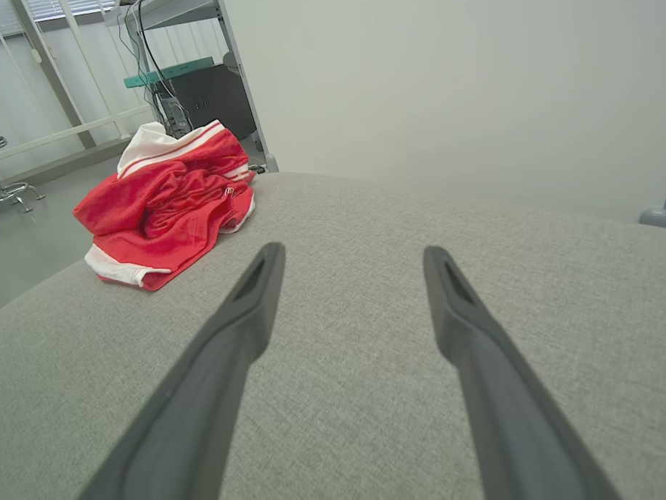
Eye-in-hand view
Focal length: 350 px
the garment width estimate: 22 centimetres
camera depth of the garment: 41 centimetres
